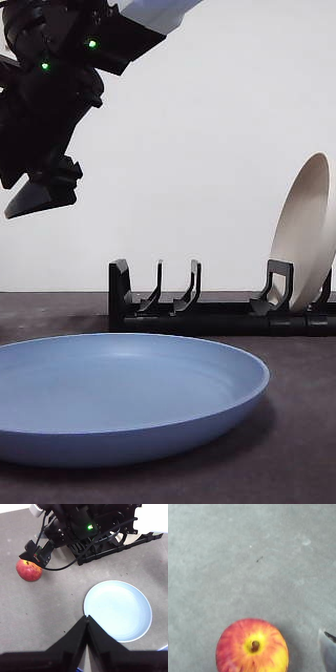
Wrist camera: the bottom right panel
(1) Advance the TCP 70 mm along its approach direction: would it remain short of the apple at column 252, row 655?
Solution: Nope.
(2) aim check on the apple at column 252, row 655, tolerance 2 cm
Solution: Nope.
